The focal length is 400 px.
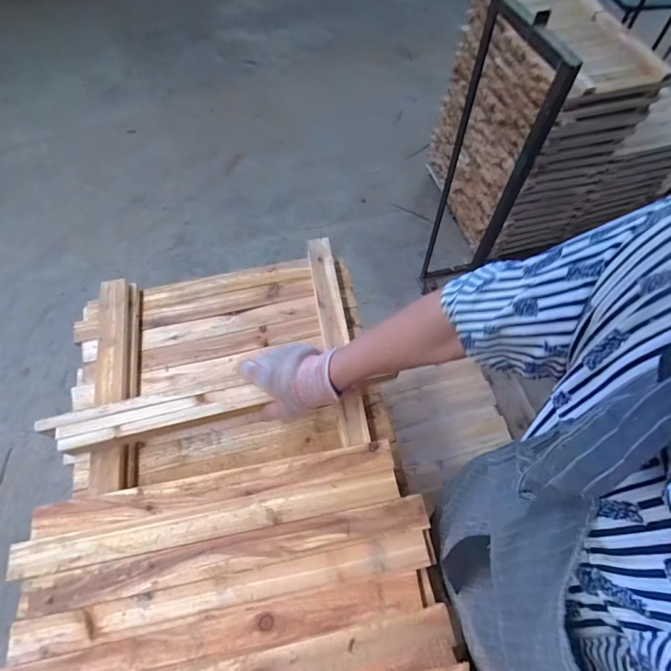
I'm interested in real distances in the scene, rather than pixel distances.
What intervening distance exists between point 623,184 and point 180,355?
239.8 centimetres

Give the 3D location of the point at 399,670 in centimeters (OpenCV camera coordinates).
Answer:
(6.7, 35.4, 42.2)

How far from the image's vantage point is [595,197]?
85.25 inches

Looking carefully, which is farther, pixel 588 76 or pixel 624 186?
pixel 624 186

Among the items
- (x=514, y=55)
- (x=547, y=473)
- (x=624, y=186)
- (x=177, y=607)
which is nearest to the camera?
(x=547, y=473)

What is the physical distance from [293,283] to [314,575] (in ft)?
1.579

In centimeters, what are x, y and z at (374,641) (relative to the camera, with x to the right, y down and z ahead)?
(4.6, 36.0, 46.7)

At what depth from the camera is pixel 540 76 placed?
1.593 metres

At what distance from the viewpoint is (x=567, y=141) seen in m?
1.704

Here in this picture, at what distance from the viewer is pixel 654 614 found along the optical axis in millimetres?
174

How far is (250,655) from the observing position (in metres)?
0.460

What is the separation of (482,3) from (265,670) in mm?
2323

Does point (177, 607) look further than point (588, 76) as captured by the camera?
No

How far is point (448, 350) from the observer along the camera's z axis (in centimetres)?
44.6

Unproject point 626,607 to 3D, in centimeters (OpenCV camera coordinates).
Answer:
(13.9, 13.0, 19.0)

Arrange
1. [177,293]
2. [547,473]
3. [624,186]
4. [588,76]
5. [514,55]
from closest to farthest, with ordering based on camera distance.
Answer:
[547,473], [177,293], [588,76], [514,55], [624,186]

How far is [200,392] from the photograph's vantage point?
587 mm

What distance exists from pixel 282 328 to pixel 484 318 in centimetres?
43.0

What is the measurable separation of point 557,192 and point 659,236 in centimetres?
223.6

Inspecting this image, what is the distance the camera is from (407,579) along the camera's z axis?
0.495 metres

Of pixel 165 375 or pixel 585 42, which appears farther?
pixel 585 42

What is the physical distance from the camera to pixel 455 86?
7.120 ft

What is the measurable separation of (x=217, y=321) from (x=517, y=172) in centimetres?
117.4
